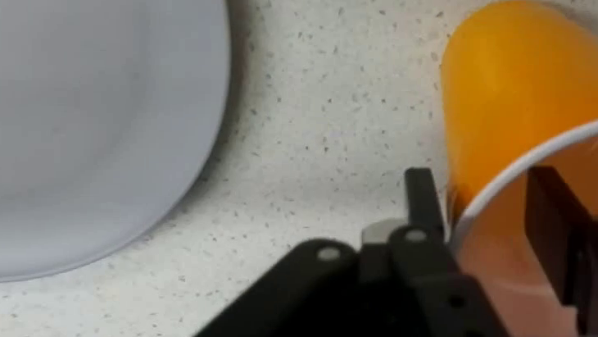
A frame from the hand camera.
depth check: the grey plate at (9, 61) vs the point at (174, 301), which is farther the point at (174, 301)
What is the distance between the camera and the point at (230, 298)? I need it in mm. ~328 mm
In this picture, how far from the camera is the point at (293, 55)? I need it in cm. ~24.6 cm
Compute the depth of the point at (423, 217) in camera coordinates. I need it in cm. ~13.6 cm
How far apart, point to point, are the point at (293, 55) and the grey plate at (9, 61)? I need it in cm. ~11.3 cm
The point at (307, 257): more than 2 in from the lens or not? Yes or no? yes
